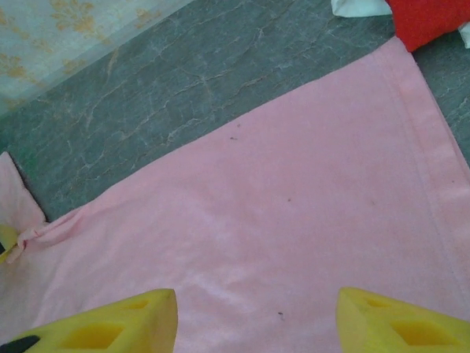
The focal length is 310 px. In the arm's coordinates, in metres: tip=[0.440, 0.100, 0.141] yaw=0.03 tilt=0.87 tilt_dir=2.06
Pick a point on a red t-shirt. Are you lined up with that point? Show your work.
Red t-shirt: pixel (441, 20)
Where the gripper would land, going straight down: (343, 291)
Error right in the picture ≈ 0.078 m
Error up in the picture ≈ 0.152 m
Picture right, in the arm's axes = (cos(yaw), sin(yaw)) = (cos(0.03), sin(0.03)) = (1.000, 0.030)
Picture up, in the arm's axes = (-sin(yaw), cos(yaw)) = (-0.030, 1.000)
Move = error right * picture right + error up * picture up = 0.078 * (1.000, 0.030) + 0.152 * (-0.030, 1.000) = (0.073, 0.154) m
Goal = tip + move = (0.440, 0.100) + (0.073, 0.154) = (0.513, 0.254) m
Distance to move = sqrt(0.073^2 + 0.154^2) = 0.170 m
Lined up (within 0.02 m)? 0.170 >= 0.02, so no
